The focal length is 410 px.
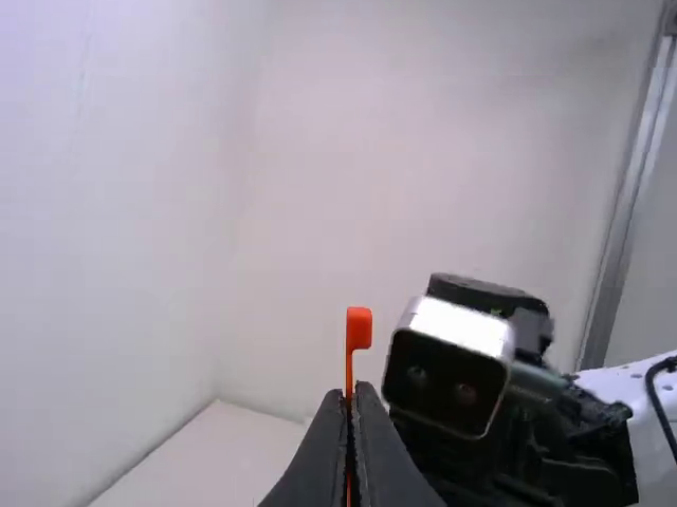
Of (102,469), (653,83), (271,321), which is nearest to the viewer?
(102,469)

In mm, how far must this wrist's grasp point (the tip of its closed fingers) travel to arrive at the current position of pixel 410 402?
67

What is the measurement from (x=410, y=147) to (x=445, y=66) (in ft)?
0.581

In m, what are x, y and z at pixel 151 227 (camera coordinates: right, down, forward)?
(-0.321, -0.049, 0.674)

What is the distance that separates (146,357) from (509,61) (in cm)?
89.0

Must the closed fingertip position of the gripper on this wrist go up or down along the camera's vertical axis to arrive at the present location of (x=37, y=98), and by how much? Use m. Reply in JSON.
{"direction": "up", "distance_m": 0.210}

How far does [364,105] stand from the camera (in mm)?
881

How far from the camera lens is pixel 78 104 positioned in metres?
0.504

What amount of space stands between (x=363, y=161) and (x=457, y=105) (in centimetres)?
22.4

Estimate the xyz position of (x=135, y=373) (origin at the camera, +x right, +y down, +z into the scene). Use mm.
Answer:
(-360, 198, 697)

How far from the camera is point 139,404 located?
2.368ft

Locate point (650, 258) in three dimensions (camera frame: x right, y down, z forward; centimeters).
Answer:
(57.5, 0.2, 77.8)

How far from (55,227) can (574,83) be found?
2.991 ft

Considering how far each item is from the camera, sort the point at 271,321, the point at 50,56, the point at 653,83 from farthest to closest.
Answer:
the point at 271,321 > the point at 653,83 > the point at 50,56

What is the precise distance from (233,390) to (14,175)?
0.690 metres

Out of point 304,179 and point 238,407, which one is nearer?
point 304,179

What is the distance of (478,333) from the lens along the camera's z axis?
144 mm

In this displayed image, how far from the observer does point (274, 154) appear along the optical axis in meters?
0.927

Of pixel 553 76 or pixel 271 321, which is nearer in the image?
pixel 553 76

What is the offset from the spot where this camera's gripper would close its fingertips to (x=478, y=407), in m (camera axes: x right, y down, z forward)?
(0.045, 0.018, 0.049)

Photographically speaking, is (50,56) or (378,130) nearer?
(50,56)

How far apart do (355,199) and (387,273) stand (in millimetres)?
176

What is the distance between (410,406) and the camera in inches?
6.12

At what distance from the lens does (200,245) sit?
83.2 centimetres

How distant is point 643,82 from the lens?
30.34 inches

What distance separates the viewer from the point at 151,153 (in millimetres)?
644

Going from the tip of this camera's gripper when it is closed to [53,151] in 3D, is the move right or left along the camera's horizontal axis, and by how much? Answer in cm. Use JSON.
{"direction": "left", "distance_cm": 34.7}
